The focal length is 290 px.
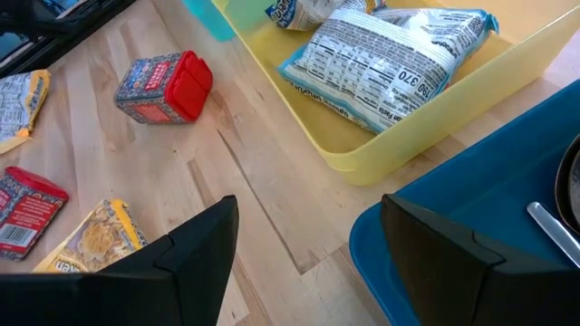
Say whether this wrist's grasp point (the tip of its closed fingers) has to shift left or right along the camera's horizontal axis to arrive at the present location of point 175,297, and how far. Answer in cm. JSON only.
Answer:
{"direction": "left", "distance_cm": 3.3}

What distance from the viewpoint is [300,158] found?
247 mm

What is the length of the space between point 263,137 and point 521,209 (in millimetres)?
196

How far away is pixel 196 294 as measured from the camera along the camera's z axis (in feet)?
0.23

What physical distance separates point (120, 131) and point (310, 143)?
0.812 ft

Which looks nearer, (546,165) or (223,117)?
(546,165)

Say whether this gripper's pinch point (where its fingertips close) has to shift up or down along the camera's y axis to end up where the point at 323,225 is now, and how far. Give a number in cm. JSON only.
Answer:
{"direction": "down", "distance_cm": 2.8}

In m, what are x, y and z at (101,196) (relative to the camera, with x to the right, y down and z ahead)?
(-0.200, 0.038, 0.315)

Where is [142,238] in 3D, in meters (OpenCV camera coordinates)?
(-0.118, 0.063, 0.238)

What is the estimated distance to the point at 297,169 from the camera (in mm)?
243

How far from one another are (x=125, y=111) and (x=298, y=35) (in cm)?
20.5

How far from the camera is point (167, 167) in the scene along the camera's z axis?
0.30m

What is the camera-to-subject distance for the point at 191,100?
303 millimetres

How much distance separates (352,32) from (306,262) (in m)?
0.17

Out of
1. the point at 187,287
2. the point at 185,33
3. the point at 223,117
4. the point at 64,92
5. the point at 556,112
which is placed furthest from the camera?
the point at 64,92

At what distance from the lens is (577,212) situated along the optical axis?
0.15m

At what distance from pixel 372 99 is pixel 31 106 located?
50.2cm

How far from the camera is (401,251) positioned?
0.10m

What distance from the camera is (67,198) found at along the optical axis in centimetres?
33.0

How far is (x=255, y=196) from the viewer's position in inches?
9.67

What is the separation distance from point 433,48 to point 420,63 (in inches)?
0.54

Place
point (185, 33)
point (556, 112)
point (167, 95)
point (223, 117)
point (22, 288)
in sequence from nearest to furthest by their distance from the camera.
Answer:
1. point (22, 288)
2. point (556, 112)
3. point (167, 95)
4. point (223, 117)
5. point (185, 33)

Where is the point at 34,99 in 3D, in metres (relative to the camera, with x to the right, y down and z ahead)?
(-0.383, -0.094, 0.441)

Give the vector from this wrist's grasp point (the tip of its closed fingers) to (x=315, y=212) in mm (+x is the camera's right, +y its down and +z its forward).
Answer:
(10, 20, 112)

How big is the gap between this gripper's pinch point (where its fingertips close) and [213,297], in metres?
0.05

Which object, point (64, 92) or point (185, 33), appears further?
point (64, 92)

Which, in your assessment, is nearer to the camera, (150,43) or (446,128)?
(446,128)
